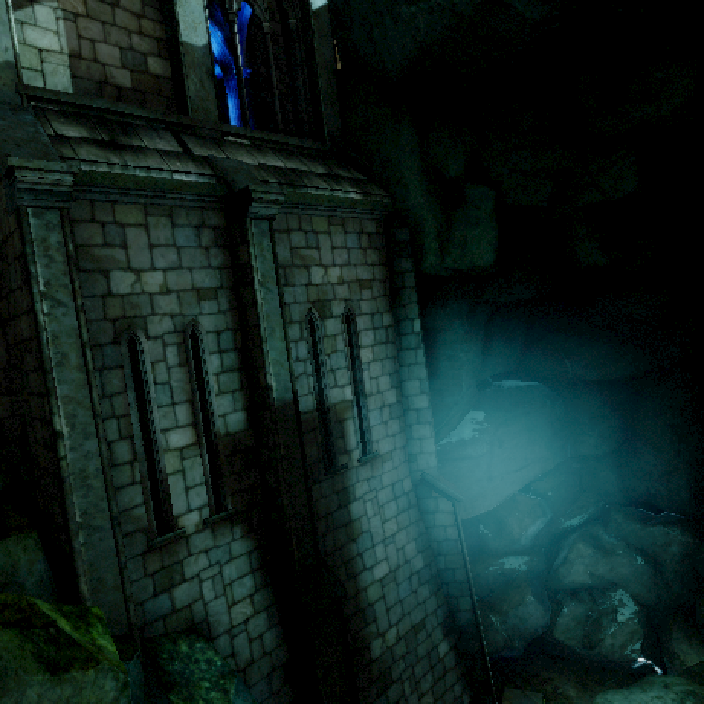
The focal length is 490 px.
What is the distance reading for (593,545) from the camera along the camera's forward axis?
1597 cm

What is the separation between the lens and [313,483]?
8.93 meters

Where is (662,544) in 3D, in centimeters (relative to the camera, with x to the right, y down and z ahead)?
(935, 586, 1564)

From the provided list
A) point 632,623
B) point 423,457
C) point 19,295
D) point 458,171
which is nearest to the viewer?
point 19,295

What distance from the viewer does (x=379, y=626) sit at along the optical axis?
9596 mm

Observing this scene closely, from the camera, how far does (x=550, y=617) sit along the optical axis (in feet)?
53.0

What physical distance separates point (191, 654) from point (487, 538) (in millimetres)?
12673

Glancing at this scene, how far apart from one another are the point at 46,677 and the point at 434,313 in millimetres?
9812

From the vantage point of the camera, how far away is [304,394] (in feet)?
29.1

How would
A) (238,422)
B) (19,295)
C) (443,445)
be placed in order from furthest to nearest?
(443,445) → (238,422) → (19,295)

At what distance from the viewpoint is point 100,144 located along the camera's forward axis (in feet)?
21.6

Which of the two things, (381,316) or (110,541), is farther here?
(381,316)

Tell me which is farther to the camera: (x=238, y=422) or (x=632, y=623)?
(x=632, y=623)

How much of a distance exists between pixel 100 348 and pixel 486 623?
15216 millimetres

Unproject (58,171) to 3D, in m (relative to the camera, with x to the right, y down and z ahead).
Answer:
(-3.35, -2.06, 5.34)

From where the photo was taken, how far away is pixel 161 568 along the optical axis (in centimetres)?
681

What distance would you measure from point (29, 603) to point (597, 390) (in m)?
15.9

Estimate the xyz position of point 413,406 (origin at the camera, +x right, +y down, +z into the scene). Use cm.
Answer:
(130, 121, 1086)

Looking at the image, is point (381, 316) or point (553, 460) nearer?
point (381, 316)

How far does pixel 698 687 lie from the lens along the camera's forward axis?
25.2 ft

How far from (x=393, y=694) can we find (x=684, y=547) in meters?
10.8

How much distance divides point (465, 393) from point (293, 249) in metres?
5.69

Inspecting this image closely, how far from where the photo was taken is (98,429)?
5760mm
